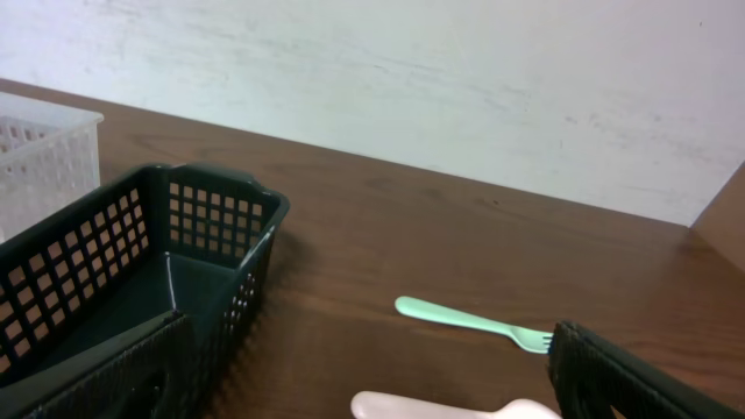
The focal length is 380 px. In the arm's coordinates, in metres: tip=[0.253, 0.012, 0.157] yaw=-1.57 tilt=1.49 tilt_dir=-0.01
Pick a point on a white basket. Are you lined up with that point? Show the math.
White basket: pixel (29, 149)
Going straight down, the gripper lands: below the image
Offset right in the image ≈ -0.249 m
Offset up in the image ≈ 0.199 m
Image right, in the arm's axes = (cos(yaw), sin(yaw)) = (cos(-1.57), sin(-1.57)) = (0.001, -1.000)
Image up, in the arm's axes = (-sin(yaw), cos(yaw)) = (1.000, 0.001)
Move = offset right × image right + offset up × image up = -0.249 × (0.001, -1.000) + 0.199 × (1.000, 0.001) = (0.199, 0.249) m
Target = tip + move = (0.253, 0.012) + (0.199, 0.249) = (0.452, 0.261) m
Distance to move = √(0.199² + 0.249²) = 0.319 m
Lined up (within 0.02 m)? 0.319 ≥ 0.02, so no
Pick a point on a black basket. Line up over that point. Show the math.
Black basket: pixel (151, 251)
Going straight down, the gripper lands: below the image
Offset right in the image ≈ -0.172 m
Offset up in the image ≈ 0.202 m
Image right, in the arm's axes = (cos(yaw), sin(yaw)) = (cos(-1.57), sin(-1.57)) = (0.001, -1.000)
Image up, in the arm's axes = (-sin(yaw), cos(yaw)) = (1.000, 0.001)
Move = offset right × image right + offset up × image up = -0.172 × (0.001, -1.000) + 0.202 × (1.000, 0.001) = (0.202, 0.172) m
Target = tip + move = (0.253, 0.012) + (0.202, 0.172) = (0.455, 0.184) m
Distance to move = √(0.202² + 0.172²) = 0.265 m
Lined up to begin with (within 0.02 m)? 0.265 ≥ 0.02, so no
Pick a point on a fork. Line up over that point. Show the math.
Fork: pixel (531, 339)
Going straight down, the gripper lands: below the image
Offset right in the image ≈ 0.173 m
Offset up in the image ≈ 0.175 m
Image right, in the arm's axes = (cos(yaw), sin(yaw)) = (cos(-1.57), sin(-1.57)) = (0.001, -1.000)
Image up, in the arm's axes = (-sin(yaw), cos(yaw)) = (1.000, 0.001)
Move = offset right × image right + offset up × image up = 0.173 × (0.001, -1.000) + 0.175 × (1.000, 0.001) = (0.175, -0.173) m
Target = tip + move = (0.253, 0.012) + (0.175, -0.173) = (0.428, -0.161) m
Distance to move = √(0.175² + (-0.173)²) = 0.246 m
Lined up to begin with (within 0.02 m)? 0.246 ≥ 0.02, so no
